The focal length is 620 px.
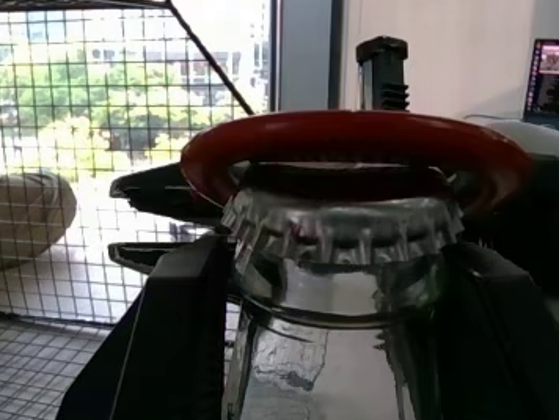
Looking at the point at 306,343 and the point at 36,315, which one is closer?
the point at 306,343

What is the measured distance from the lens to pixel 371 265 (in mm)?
80

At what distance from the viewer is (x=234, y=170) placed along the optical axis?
8.8cm

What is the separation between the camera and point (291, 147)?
0.077m

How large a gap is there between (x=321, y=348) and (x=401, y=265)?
0.054ft

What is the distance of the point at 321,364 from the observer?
86 millimetres

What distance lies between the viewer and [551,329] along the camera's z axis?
72 millimetres

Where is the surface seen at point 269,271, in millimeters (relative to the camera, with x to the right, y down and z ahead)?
(-1, 8, 84)

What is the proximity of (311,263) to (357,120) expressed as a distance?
0.77 inches

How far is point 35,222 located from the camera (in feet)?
1.674

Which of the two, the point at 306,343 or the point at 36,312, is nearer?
the point at 306,343

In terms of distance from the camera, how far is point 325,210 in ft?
0.255

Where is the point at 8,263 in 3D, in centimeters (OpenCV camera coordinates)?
(-21.3, 4.2, 48.8)

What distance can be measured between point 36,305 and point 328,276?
391mm

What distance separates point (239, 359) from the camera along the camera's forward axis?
0.092m
